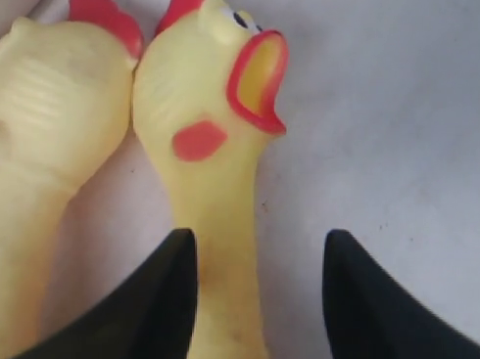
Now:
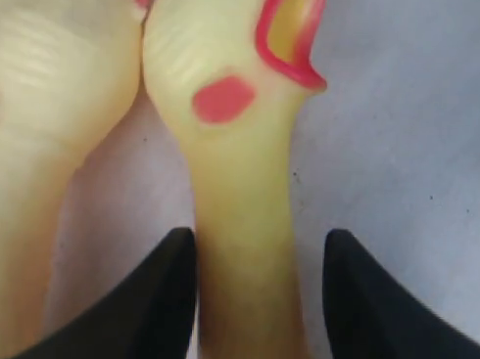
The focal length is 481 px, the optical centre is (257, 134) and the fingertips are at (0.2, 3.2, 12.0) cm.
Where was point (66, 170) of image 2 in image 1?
[63, 198]
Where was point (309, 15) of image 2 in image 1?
[273, 71]
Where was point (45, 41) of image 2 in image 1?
[50, 87]
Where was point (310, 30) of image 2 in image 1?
[274, 84]
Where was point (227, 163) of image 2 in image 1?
[201, 194]
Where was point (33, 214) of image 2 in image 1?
[35, 236]
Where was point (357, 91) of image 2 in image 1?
[317, 132]
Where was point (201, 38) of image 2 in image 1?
[182, 88]
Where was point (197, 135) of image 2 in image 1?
[176, 169]
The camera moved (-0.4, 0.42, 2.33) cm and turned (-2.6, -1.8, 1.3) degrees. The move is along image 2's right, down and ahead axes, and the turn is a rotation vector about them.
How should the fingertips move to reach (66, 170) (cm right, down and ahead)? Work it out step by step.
Same point in image 1: (63, 198)
Lens distortion: small, but the shift is too small to rely on once the turn is undone
Estimated depth ≈ 12.4 cm
Right of the camera = (x - centre x) × depth / focal length = (66 - 257) × 12.4 / 481 = -4.9 cm
Down from the camera = (y - centre y) × depth / focal length = (170 - 134) × 12.4 / 481 = 0.9 cm
From the fingertips = (right, down, depth) - fingertips = (-4.9, 0.9, 12.4) - (0.2, 3.2, 12.0) = (-5.1, -2.3, 0.4) cm
Between the fingers? no
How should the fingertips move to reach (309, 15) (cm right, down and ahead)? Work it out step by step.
Same point in image 1: (273, 71)
Lens distortion: small
Without the rotation = (273, 71) rotated by (2.6, 1.8, -1.3) degrees = (287, 48)
Disparity in y = 48 - 15 = 33 px
Pixels from centre = 48 - 134 = -86 px
Depth = (focal length × move down - pixels from centre × move ahead) / disparity = (481 × 0.42 - (-86) × 2.33) / 33 = (202.02 - (-200.38)) / 33 = 402.4 / 33 = 12.2 cm
Right of the camera = (x - centre x) × depth / focal length = (309 - 257) × 12.2 / 481 = 1.3 cm
Down from the camera = (y - centre y) × depth / focal length = (15 - 134) × 12.2 / 481 = -3.0 cm
From the fingertips = (right, down, depth) - fingertips = (1.3, -3.0, 12.2) - (0.2, 3.2, 12.0) = (1.1, -6.2, 0.2) cm
Between the fingers? no
